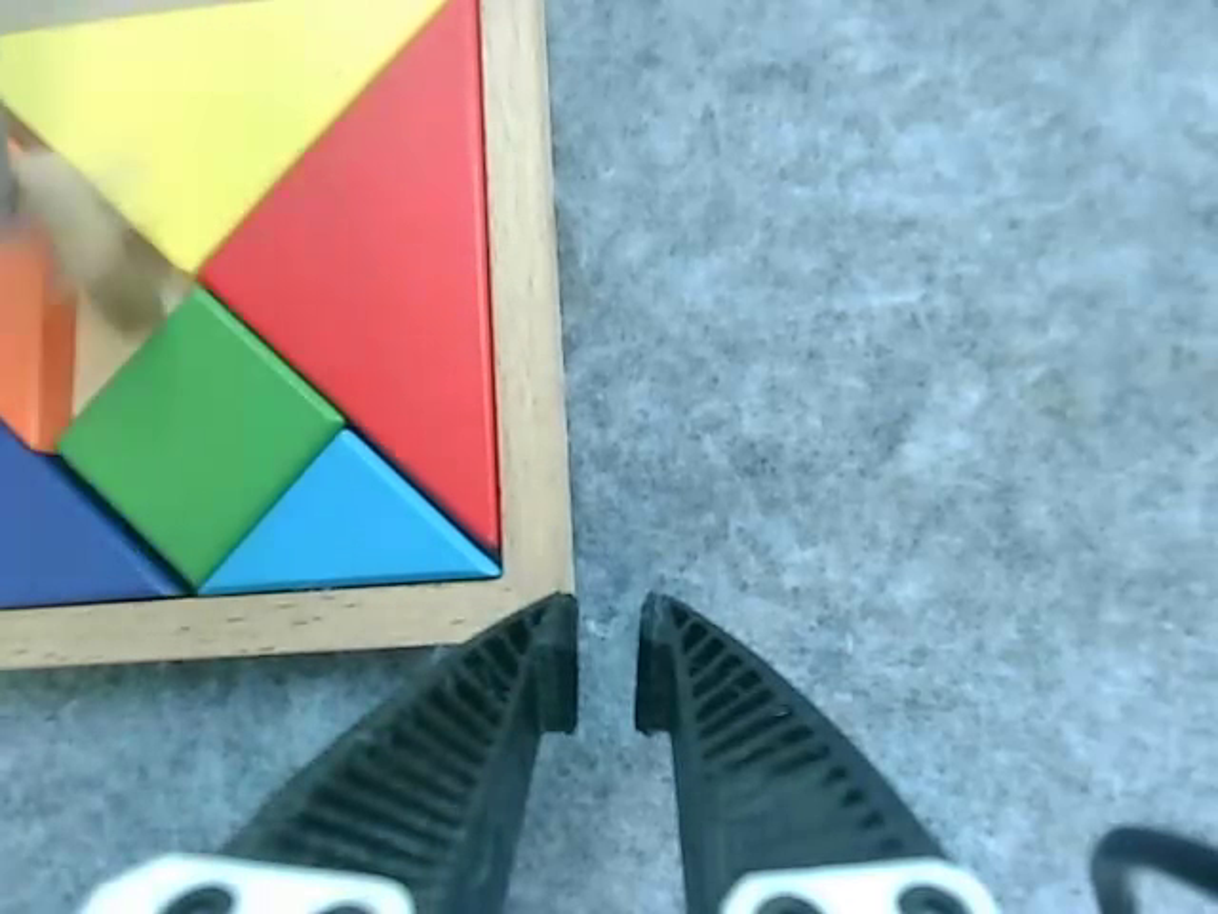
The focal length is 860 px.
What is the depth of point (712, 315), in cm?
14.4
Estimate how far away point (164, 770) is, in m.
0.14
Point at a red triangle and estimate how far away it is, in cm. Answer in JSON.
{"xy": [372, 286], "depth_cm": 13.9}
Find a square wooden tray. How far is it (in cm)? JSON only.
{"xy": [528, 286], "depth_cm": 13.8}
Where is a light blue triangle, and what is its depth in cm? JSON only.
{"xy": [353, 528], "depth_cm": 13.6}
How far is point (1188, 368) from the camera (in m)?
0.14
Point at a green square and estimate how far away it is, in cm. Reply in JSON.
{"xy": [200, 429], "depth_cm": 13.9}
